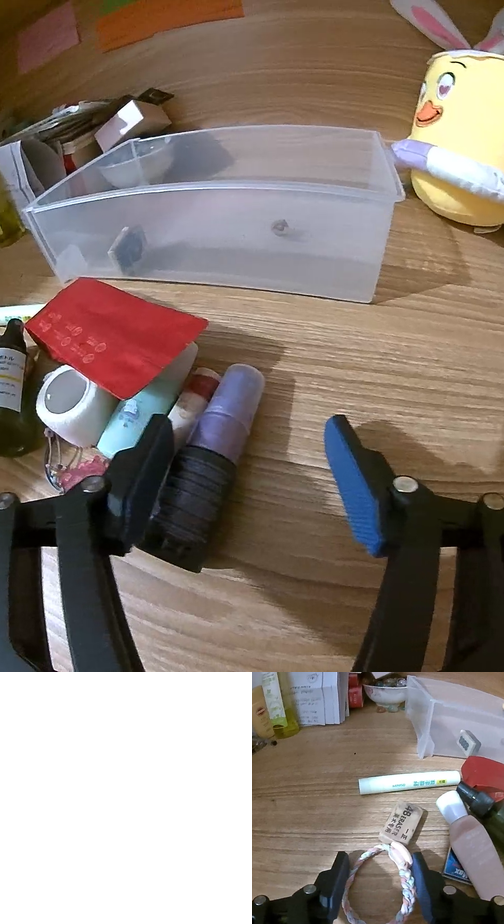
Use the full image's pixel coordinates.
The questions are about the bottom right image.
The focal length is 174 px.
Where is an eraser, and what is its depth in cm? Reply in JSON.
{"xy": [401, 823], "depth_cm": 13.5}
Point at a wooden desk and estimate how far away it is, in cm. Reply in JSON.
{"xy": [296, 814], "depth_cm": 15.4}
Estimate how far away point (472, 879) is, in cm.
10.7
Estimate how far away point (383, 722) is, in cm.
26.9
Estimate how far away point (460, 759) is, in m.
0.210
